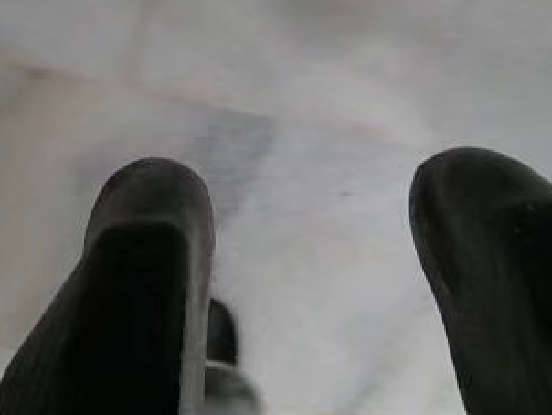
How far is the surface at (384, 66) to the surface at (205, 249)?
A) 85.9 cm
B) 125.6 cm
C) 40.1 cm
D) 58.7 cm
D
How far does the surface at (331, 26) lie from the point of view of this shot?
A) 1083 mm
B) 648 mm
B
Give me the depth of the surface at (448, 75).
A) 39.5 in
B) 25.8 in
B
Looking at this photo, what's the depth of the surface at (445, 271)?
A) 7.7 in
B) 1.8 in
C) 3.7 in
C
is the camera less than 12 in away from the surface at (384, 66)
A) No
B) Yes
A
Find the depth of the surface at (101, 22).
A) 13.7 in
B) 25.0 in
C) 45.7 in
B
